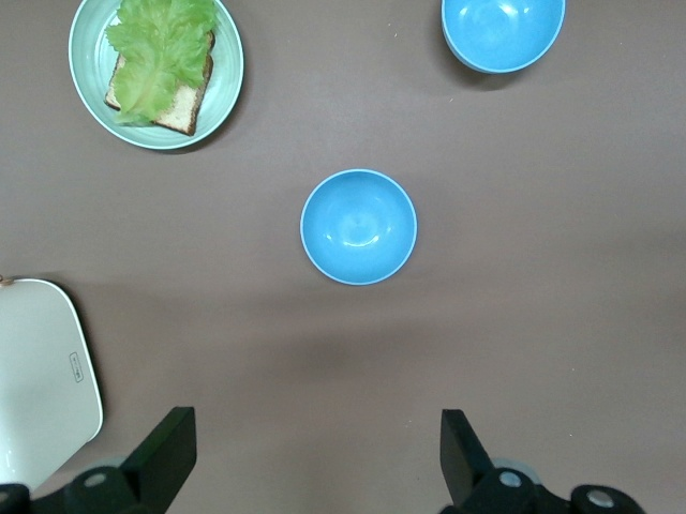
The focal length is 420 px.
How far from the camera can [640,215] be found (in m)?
0.530

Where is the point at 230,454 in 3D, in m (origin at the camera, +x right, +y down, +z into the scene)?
(-0.163, 0.273, 0.585)

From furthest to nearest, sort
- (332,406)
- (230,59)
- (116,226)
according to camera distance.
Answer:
(332,406) → (116,226) → (230,59)

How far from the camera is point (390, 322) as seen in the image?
55.2 cm

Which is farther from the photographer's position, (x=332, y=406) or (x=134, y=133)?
(x=332, y=406)

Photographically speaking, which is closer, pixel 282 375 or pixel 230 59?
pixel 230 59

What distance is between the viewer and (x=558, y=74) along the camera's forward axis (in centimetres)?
49.9

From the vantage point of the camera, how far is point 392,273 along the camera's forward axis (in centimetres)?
50.5

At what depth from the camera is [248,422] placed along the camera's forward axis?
0.576 m

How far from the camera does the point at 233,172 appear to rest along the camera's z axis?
0.515 metres

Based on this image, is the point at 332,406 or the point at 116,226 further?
the point at 332,406

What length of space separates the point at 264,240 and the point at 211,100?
180mm

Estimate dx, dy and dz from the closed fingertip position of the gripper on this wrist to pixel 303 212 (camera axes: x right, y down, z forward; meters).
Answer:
(-0.040, -0.121, 0.333)

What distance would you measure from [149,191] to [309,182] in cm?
20.1

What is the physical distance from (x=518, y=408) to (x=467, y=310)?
0.164 m

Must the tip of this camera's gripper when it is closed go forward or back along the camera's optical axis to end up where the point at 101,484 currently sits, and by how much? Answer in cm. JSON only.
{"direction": "back", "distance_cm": 6.3}

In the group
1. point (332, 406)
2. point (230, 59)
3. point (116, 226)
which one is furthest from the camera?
point (332, 406)

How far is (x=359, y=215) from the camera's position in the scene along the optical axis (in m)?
0.522

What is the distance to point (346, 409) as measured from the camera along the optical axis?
57.4 centimetres

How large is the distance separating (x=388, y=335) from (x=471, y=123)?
289mm

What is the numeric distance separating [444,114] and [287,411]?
1.451 feet

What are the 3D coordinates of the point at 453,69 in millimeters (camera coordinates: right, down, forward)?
(129, -232, 497)

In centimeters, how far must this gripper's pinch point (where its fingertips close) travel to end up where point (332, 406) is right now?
43.1

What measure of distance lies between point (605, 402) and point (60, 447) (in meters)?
0.697

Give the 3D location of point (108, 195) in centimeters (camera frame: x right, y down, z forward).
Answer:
(-29.8, -8.3, 51.8)

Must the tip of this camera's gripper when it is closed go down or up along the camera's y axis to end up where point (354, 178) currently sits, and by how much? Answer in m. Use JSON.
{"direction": "up", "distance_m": 0.163}

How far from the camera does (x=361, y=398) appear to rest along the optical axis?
0.571 m
